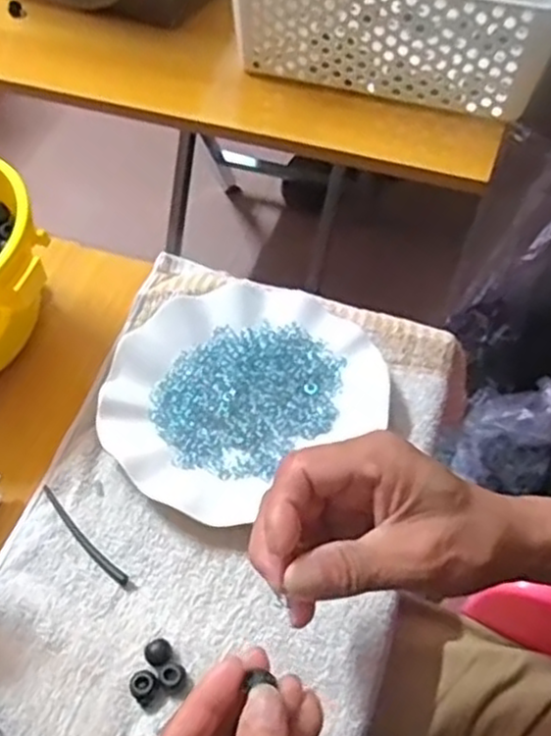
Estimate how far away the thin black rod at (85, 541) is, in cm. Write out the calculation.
Endpoints: (42, 489), (130, 589)
Physical size ≈ 8.2 cm
Size in the image = √((130 − 42)² + (589 − 489)²) = 133 px
Focal length ≈ 740 px
Depth = focal length × physical size / size in the image = 740 × 8.2 / 133 = 45.6 cm
